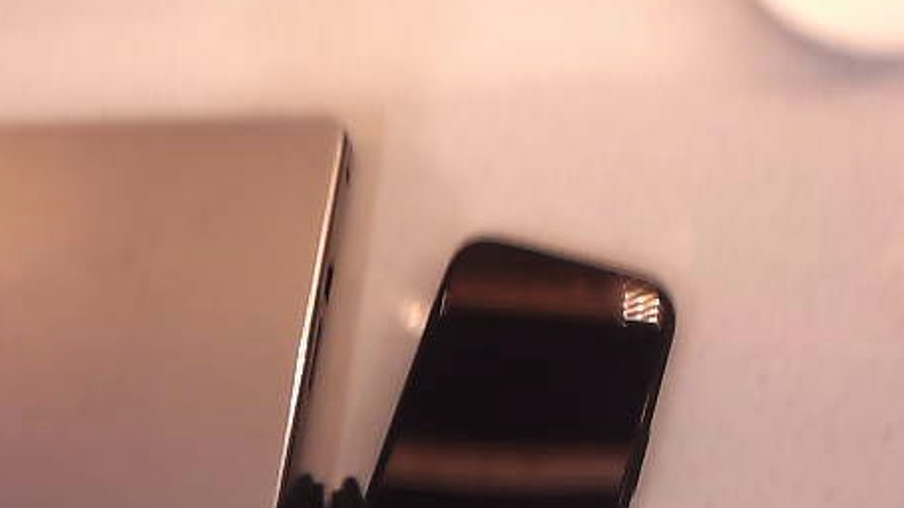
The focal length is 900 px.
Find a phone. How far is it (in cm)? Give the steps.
Position in the image: (520, 425)
Opposite edges: (394, 421), (631, 488)
Apparent size = √((631 − 394)² + (488 − 421)²) = 246 px
True size ≈ 7.9 cm
Distance from the camera = focal length × true size ÷ apparent size = 900 × 7.9 ÷ 246 = 28.9 cm
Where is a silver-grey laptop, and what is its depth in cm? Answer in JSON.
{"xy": [42, 331], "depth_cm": 35.1}
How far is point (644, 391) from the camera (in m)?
0.29
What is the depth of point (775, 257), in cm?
30.2
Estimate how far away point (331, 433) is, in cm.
32.2
